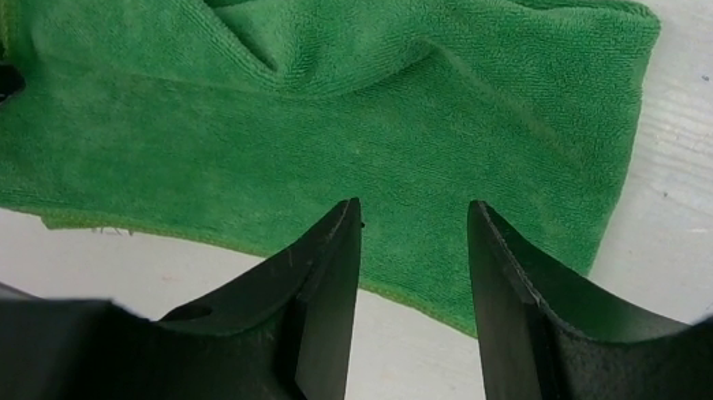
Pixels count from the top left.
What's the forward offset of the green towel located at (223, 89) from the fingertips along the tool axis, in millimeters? 79 mm forward.
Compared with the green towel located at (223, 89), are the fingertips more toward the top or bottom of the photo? The fingertips are nearer the bottom of the photo than the green towel located at (223, 89).
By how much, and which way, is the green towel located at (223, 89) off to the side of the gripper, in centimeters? Something like 7.9 cm to the left.
